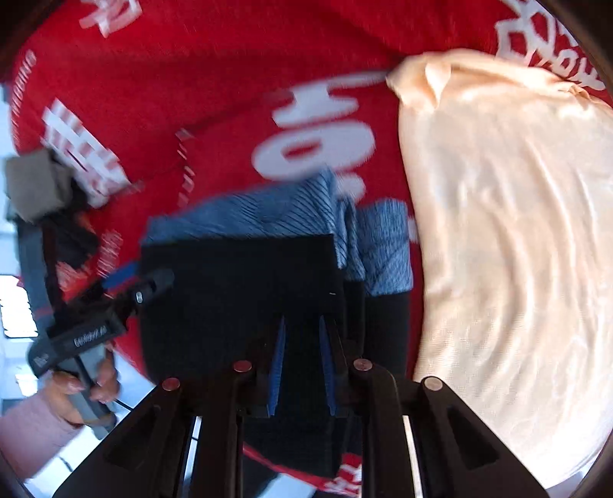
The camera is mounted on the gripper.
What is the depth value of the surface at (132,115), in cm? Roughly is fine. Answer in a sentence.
Relative to the camera, the surface at (132,115) sits at a depth of 26 cm.

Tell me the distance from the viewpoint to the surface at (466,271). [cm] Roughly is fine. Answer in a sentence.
The distance between the lens and the surface at (466,271) is 14 cm.

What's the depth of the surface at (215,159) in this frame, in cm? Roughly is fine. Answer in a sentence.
The camera sees the surface at (215,159) at a depth of 31 cm.

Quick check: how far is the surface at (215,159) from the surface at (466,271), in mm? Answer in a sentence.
The 3D distance between the surface at (215,159) and the surface at (466,271) comes to 335 mm.

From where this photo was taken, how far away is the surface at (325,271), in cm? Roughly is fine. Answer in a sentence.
Relative to the camera, the surface at (325,271) sits at a depth of 14 cm.

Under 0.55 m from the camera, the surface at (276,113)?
yes

